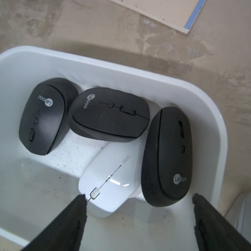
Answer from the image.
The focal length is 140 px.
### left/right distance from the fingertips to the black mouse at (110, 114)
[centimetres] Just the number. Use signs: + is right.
-3.2

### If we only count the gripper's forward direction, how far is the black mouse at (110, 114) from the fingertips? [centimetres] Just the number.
7.6

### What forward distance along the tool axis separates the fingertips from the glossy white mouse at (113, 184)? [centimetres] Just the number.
5.2

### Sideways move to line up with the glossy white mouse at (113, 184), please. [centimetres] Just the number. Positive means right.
-3.1

